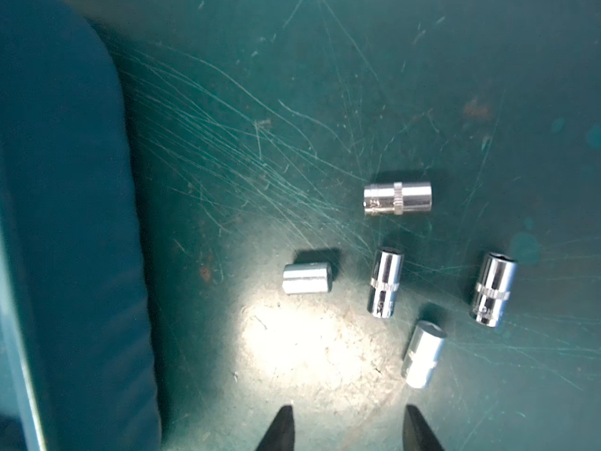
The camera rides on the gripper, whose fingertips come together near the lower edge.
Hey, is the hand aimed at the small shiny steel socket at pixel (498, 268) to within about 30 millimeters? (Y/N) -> N.
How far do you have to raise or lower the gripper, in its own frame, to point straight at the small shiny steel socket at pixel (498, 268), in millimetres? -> Shift 30 millimeters up.
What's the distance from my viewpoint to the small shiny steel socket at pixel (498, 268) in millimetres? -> Maybe 122 millimeters.
